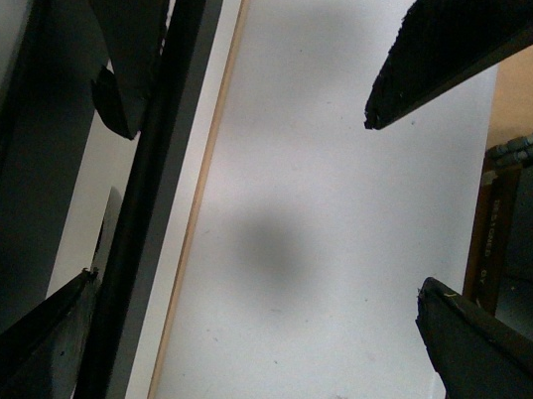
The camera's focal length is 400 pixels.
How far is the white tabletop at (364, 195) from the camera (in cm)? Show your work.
Physical span: about 15.4 cm
Edge pixels: (209, 170), (474, 214)
Span in the image = sqrt((474 - 209)^2 + (214 - 170)^2) = 269 px
Distance from the camera = focal length * physical span / span in the image = 400 * 15.4 / 269 = 22.9 cm
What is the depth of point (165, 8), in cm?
7.6
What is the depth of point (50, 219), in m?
0.106
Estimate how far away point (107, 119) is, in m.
0.099
